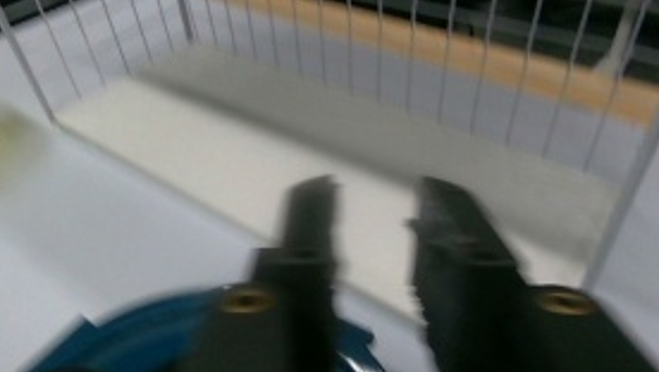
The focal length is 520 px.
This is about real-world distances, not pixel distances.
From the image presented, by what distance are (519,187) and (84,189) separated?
0.291 meters

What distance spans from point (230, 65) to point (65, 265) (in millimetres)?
224

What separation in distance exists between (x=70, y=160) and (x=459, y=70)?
0.323 m

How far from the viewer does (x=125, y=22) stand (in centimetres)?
57.2

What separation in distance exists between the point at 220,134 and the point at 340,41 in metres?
0.180

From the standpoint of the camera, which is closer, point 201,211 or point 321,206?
point 321,206

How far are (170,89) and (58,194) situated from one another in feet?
0.412

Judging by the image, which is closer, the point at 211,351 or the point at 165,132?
the point at 211,351

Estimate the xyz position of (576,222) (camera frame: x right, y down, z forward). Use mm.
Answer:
(140, 21, 294)

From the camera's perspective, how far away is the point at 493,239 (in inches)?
3.24

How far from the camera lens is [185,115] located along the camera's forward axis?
40.1 centimetres

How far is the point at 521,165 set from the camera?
33.4cm

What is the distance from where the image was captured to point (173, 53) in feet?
1.572

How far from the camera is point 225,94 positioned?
1.374ft

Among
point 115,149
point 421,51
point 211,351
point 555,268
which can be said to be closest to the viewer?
point 211,351

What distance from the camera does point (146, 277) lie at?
29.9 cm

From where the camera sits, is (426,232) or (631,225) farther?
(631,225)

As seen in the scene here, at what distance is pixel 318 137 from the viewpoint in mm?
370

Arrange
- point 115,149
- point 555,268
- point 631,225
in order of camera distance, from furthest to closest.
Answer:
point 115,149 → point 631,225 → point 555,268

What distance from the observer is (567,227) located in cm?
29.2

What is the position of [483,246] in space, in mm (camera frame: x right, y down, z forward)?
(24, 9, 80)

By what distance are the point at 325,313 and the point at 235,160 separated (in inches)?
11.22

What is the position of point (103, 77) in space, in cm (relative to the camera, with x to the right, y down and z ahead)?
(-20.9, -10.1, 48.0)
